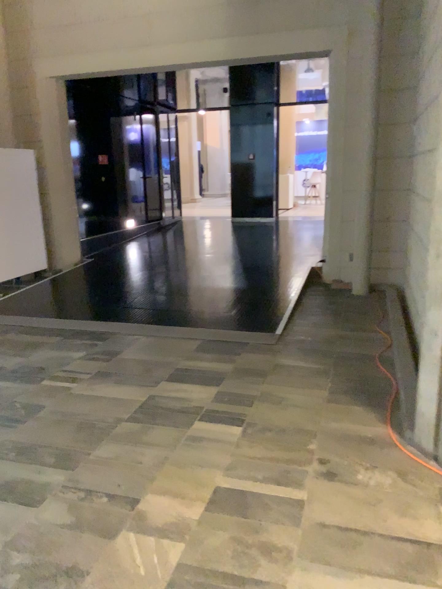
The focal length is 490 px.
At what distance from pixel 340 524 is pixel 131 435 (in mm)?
1317

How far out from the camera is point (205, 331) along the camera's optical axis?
15.7 ft

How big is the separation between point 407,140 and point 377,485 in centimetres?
346

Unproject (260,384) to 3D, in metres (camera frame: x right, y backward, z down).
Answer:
(0.29, -3.59, 0.71)

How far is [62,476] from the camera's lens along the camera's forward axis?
2.53m

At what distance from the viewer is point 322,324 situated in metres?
4.87

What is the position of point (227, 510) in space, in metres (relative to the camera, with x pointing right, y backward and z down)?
(0.04, -2.25, 1.03)

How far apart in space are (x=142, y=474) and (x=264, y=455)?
0.67m

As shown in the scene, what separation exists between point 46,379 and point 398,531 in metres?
2.68

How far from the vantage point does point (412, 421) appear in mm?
2809

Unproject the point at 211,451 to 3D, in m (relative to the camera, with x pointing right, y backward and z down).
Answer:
(-0.05, -2.73, 0.91)

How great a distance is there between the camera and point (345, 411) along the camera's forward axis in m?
3.13

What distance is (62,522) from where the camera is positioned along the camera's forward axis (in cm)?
219

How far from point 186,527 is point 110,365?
2027 millimetres

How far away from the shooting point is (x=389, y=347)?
4.13 meters

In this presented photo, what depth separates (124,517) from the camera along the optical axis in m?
2.21

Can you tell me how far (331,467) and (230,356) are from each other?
1691 mm

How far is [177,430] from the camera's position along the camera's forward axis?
296 cm
